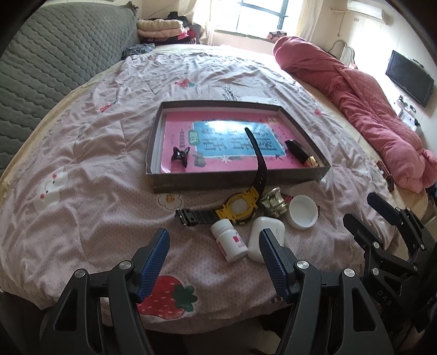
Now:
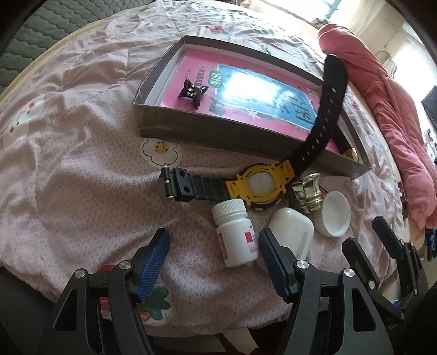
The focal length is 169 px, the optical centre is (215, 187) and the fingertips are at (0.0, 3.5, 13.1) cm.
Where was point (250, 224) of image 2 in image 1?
[235, 231]
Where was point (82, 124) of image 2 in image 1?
[109, 190]
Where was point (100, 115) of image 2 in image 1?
[122, 183]
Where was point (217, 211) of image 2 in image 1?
[213, 229]
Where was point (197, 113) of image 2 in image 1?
[187, 173]
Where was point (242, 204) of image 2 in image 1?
[228, 221]
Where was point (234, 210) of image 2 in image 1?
[223, 225]
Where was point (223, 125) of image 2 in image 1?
[206, 176]
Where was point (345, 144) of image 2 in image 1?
[304, 155]
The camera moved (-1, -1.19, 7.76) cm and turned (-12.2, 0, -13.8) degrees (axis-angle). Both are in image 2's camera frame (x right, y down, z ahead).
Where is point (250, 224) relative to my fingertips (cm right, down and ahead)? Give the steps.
In image 1: (235, 231)
Lens distortion: small
With the camera's turn undone = (235, 231) rotated by (12.2, 0, 13.8) degrees = (228, 198)
Parallax in y = 198 - 224 = -26 px
Pixels from centre = 198 - 187 = 11 px
Depth = (focal length * move down - pixels from centre * move ahead) / parallax = (169 * (-1.19) - 11 * 7.76) / (-26) = (-201.11 - 85.36) / (-26) = -286.47 / (-26) = 11.0 cm
Right of the camera = (x - centre x) * depth / focal length = (250 - 215) * 11.0 / 169 = 2.3 cm
Down from the camera = (y - centre y) * depth / focal length = (224 - 187) * 11.0 / 169 = 2.4 cm
From the fingertips = (right, down, depth) - fingertips = (2.3, 2.4, 11.0) - (0.0, 3.5, 13.1) = (2.3, -1.1, -2.1) cm
Between the fingers? maybe
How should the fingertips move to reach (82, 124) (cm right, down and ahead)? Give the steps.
In image 1: (109, 190)
Lens distortion: too large to triangulate
Depth by eye ~ 11.9 cm
Right of the camera ~ -13.1 cm
Down from the camera ~ -6.2 cm
From the fingertips = (right, down, depth) - fingertips = (-13.1, -6.2, 11.9) - (0.0, 3.5, 13.1) = (-13.1, -9.7, -1.2) cm
Between the fingers? no
